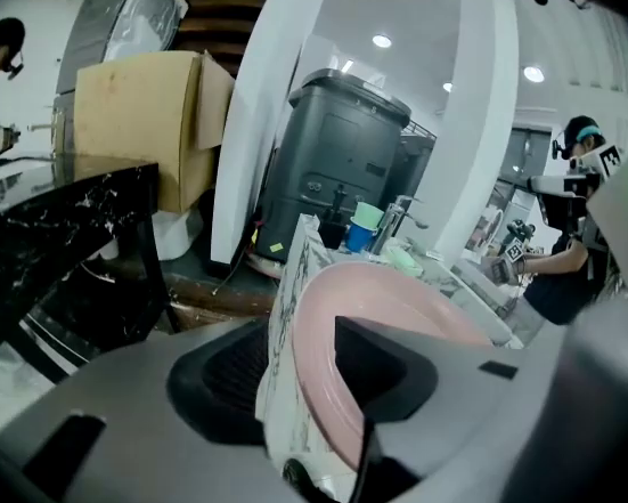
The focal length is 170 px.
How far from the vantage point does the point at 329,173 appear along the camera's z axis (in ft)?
2.291

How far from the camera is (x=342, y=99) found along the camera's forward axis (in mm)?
545

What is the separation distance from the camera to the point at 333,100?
545mm

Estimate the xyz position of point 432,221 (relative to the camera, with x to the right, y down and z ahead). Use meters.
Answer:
(0.494, -0.114, 0.634)

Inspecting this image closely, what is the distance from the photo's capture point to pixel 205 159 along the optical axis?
1.592 ft

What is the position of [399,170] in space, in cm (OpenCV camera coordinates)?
(55.5, -50.7, 97.2)

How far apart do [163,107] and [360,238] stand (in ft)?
2.042

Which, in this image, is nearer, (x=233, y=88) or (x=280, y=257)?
(x=233, y=88)

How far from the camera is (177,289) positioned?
0.644 m

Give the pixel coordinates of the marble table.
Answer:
(284,289)

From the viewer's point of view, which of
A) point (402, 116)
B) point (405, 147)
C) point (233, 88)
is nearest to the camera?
point (233, 88)

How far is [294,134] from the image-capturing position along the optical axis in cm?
62.8

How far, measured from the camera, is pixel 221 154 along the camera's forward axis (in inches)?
20.33

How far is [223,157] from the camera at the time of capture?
52.4 cm

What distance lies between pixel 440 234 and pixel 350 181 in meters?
0.438

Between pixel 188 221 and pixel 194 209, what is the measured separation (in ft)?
0.392

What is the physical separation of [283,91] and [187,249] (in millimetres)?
1283

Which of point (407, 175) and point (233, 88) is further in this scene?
point (407, 175)
